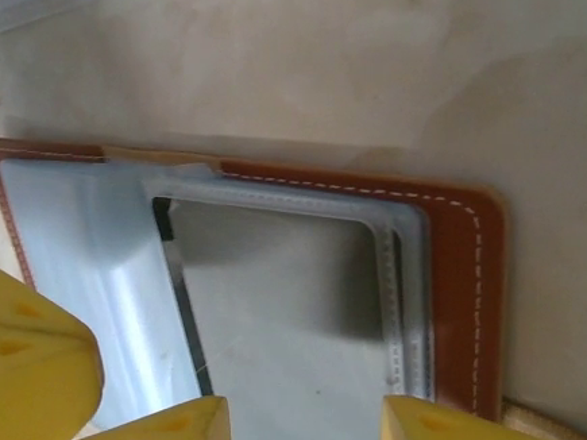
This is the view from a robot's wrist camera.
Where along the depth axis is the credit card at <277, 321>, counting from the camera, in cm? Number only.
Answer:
11.1
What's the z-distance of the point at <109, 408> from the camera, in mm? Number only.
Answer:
173
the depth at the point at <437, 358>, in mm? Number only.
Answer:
96
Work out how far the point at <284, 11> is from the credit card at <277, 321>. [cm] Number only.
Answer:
6.1
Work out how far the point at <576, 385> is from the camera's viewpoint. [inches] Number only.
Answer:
3.4
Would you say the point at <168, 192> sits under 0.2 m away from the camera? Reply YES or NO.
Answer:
YES
